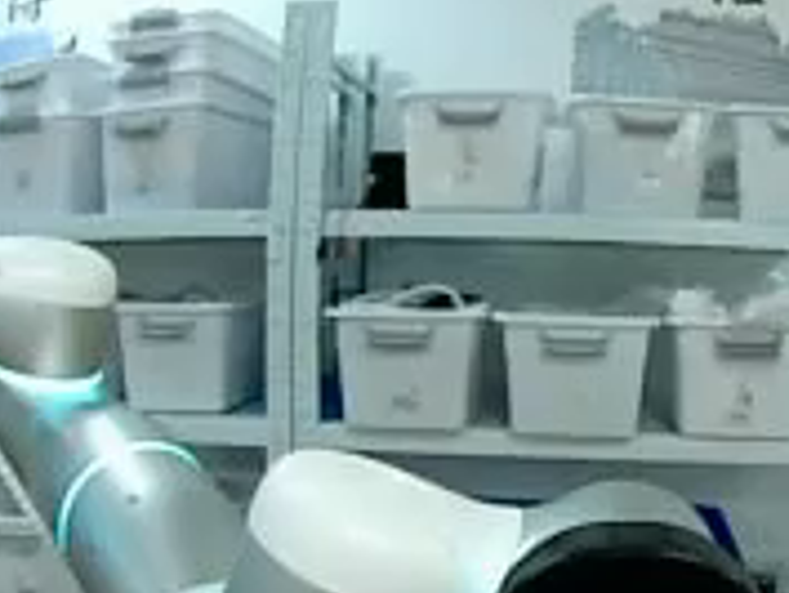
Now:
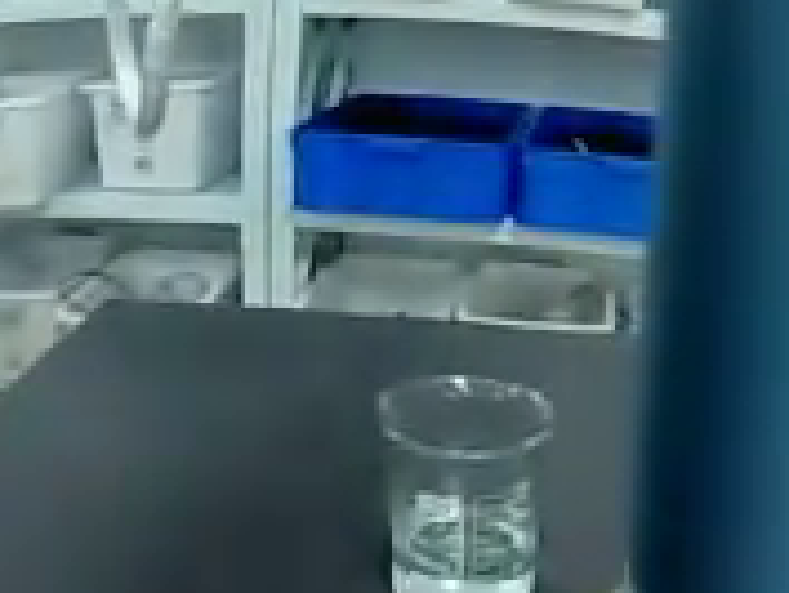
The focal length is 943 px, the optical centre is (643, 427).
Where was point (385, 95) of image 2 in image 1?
hidden
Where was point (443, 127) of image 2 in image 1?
hidden
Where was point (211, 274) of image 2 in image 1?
out of view
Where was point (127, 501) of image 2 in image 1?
out of view
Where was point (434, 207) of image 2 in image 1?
out of view
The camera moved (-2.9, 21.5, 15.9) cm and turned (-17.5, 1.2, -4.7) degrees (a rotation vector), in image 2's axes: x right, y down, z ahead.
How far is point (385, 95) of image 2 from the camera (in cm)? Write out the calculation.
Same point in image 1: hidden, so can't triangulate
Depth by eye ≈ 204.2 cm
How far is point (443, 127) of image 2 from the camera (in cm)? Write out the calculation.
Same point in image 1: hidden, so can't triangulate
Depth by eye ≈ 206.4 cm
